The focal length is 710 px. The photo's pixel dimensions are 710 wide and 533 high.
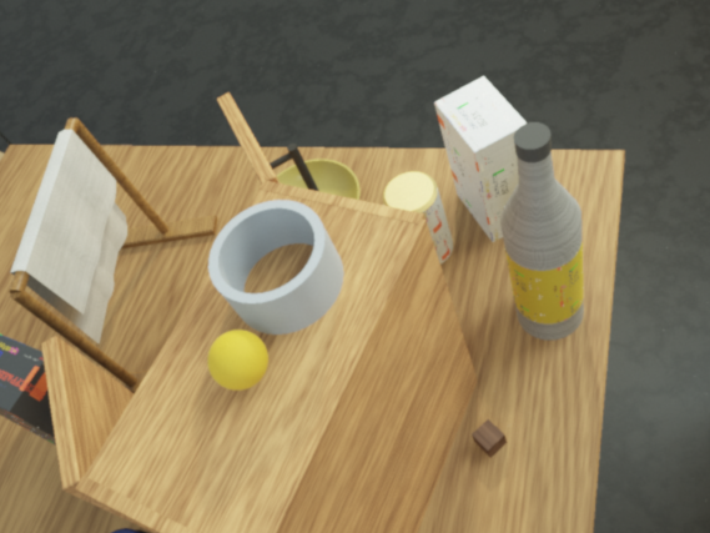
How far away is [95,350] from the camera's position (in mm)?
844

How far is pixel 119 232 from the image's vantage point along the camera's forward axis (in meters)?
0.956

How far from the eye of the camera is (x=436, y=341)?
645mm

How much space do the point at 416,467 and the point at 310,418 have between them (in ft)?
0.742

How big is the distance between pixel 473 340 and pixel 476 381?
0.181 ft

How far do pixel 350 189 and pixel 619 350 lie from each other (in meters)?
0.857

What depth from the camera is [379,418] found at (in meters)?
0.567

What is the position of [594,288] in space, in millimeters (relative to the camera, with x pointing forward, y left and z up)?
(827, -281, -26)

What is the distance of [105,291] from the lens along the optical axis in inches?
35.78

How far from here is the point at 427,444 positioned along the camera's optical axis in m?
0.694

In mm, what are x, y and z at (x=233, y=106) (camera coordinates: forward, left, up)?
(696, 119, 157)

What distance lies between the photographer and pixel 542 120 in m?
1.960

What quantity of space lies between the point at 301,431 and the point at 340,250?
0.491ft

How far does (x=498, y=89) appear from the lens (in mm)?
2069

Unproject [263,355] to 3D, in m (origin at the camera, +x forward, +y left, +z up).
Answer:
(0.499, 0.064, -0.063)

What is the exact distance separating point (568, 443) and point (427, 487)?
0.156 meters

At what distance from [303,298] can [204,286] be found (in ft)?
0.377

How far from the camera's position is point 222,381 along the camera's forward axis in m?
0.492
